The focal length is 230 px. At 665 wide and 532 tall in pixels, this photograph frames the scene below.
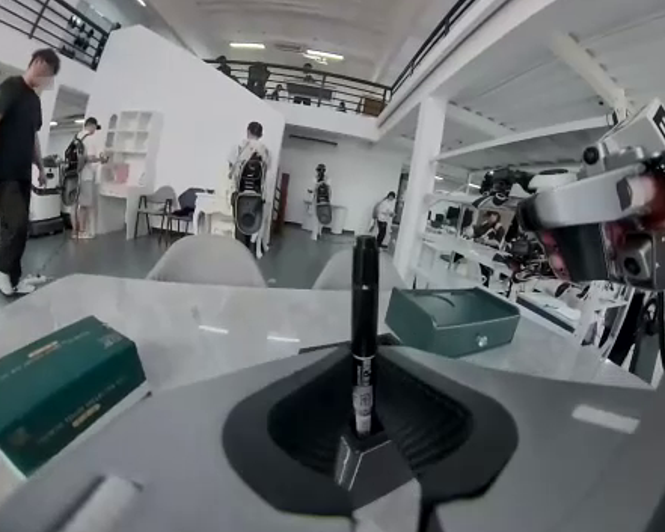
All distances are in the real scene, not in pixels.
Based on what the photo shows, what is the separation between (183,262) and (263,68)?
5621 mm

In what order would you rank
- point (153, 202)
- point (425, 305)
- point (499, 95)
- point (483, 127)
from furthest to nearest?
point (153, 202) > point (483, 127) > point (499, 95) > point (425, 305)

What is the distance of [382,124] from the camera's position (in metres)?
4.109

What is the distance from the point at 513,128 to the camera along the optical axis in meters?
2.645

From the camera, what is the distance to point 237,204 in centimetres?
243.7

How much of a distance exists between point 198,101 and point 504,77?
4.214m

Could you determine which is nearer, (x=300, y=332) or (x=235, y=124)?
(x=300, y=332)

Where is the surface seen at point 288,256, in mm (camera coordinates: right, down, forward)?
(-663, -132, 3453)

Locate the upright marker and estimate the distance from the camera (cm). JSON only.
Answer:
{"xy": [365, 308], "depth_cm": 10.5}

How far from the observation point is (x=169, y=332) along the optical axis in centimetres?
33.9

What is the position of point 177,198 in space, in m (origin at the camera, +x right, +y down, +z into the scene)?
(-2.422, -0.976, 3.129)

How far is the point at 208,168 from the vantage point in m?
3.127

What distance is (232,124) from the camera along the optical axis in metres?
2.968

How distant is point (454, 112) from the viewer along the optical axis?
101.04 inches

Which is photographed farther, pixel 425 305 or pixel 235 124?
pixel 235 124

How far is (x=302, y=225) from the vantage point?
18.320 feet

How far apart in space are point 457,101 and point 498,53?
160.3 cm

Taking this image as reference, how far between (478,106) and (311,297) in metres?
3.635
